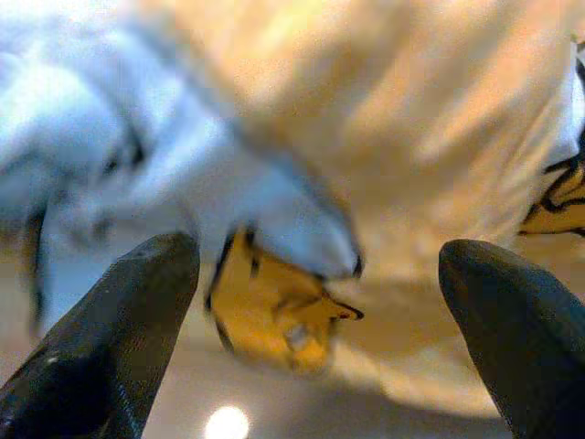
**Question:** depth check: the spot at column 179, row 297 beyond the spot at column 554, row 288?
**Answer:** Yes.

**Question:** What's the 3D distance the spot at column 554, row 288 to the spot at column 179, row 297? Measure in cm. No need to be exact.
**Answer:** 8

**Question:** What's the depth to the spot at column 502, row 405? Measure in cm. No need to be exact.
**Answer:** 8

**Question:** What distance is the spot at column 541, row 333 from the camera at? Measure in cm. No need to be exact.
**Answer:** 6

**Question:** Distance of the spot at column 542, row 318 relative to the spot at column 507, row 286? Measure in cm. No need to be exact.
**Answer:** 1

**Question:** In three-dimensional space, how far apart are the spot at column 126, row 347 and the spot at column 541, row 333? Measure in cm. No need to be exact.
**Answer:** 7

